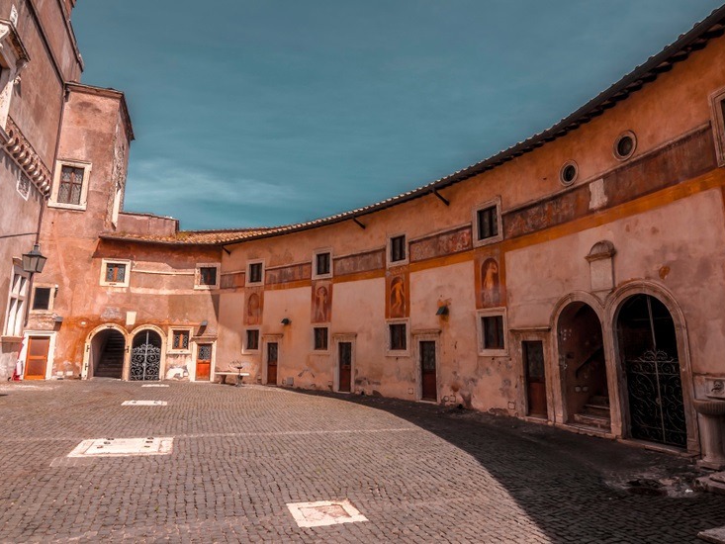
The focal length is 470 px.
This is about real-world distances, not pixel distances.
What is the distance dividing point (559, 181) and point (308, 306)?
12772 mm

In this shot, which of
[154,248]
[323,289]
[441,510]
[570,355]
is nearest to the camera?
[441,510]

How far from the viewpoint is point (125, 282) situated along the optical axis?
2444 centimetres

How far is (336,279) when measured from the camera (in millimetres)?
20525

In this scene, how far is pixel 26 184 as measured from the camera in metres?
19.7

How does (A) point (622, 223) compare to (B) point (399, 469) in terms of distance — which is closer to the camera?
(B) point (399, 469)

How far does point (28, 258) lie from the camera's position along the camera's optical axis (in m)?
14.4

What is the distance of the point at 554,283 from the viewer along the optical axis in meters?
12.1

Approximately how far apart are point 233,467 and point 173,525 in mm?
2422

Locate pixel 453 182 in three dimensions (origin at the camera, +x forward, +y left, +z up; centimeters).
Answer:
(1557, -304, 296)

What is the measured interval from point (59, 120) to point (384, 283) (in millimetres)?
18916

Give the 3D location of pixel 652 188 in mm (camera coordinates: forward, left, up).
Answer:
(9716, -6080, 1747)

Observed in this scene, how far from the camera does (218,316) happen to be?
82.4ft

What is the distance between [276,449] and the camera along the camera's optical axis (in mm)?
8941

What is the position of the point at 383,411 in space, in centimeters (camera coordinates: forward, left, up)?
(1442, -65, -428)

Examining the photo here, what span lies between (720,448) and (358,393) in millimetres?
12791

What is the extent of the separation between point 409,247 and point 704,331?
10.3 meters

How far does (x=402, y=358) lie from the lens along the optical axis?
17416 millimetres

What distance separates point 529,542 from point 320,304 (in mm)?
16512

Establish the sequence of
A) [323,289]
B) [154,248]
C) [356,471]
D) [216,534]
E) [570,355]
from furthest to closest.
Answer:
[154,248] > [323,289] > [570,355] > [356,471] > [216,534]

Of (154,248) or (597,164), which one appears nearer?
(597,164)

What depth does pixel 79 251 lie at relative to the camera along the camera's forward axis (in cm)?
2393

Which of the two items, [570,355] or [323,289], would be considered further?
[323,289]
